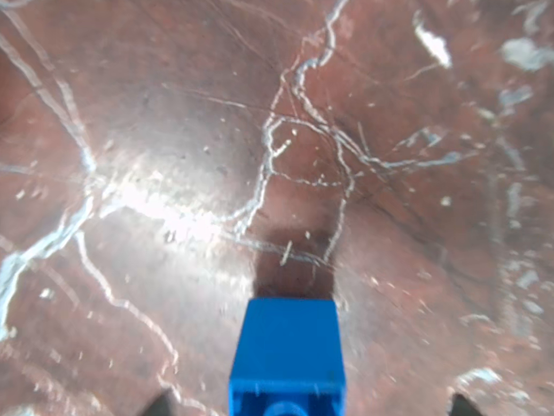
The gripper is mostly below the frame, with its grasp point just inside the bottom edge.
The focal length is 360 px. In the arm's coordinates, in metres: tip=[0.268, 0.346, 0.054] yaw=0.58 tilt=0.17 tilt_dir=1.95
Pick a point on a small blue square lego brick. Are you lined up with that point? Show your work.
Small blue square lego brick: at (288, 385)
Spot straight below the gripper: (310, 401)
Gap right in the image ≈ -0.006 m
Gap up in the image ≈ 0.005 m
Image right, in the arm's axes = (cos(yaw), sin(yaw)) = (cos(0.58), sin(0.58)) = (0.836, 0.548)
Image up, in the arm's axes = (-sin(yaw), cos(yaw)) = (-0.548, 0.836)
Move = gap right × image right + gap up × image up = -0.006 × (0.836, 0.548) + 0.005 × (-0.548, 0.836) = (-0.008, 0.001) m
Goal = tip + move = (0.268, 0.346) + (-0.008, 0.001) = (0.260, 0.347) m
Length of the move = √((-0.008)² + 0.001²) = 0.008 m
Lined up (within 0.02 m)? 0.008 < 0.02, so yes
